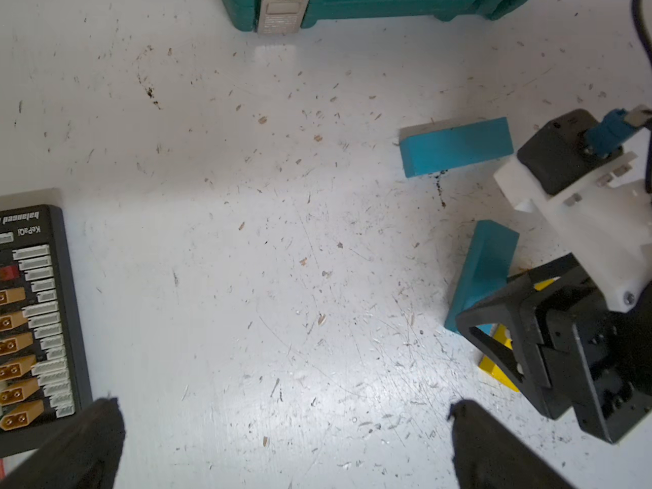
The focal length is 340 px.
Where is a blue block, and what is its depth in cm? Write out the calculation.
Position in the image: (461, 146)
Endpoints: (402, 159), (510, 136)
Apparent size = √((510 - 402)² + (159 - 136)²) = 110 px
Physical size ≈ 9.4 cm
Depth = focal length · physical size / apparent size = 340 · 9.4 / 110 = 29.1 cm
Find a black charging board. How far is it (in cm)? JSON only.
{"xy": [1, 254], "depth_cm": 21.9}
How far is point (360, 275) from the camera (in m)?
0.272
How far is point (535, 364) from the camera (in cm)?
19.5
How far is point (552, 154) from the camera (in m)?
0.184
